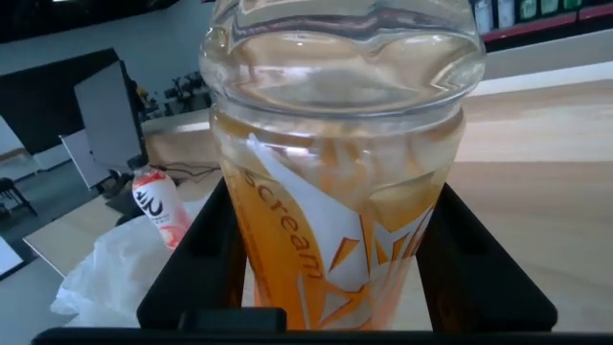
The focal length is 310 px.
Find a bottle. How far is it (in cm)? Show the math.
Pixel: (154, 190)
Edge pixels: (143, 210), (175, 188)
Apparent span = sqrt((175 - 143)^2 + (210 - 188)^2) = 39 px
Actual span: about 6.0 cm
Depth = focal length * actual span / apparent span = 310 * 6.0 / 39 = 47.7 cm
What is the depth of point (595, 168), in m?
0.39
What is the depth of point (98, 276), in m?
0.50
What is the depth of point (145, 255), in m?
0.58
